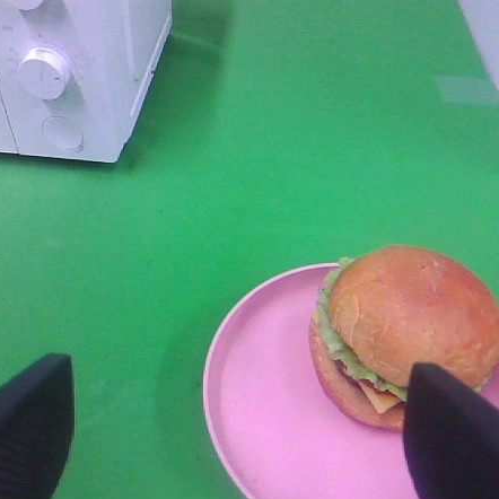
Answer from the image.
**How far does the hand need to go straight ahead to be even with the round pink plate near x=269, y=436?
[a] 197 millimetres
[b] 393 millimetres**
a

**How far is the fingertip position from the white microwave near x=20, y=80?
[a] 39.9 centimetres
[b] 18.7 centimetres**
a

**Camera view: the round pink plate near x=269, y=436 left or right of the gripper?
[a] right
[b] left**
a

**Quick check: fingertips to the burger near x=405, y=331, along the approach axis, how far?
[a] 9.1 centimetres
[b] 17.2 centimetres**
b

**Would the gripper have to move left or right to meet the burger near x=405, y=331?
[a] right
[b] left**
a

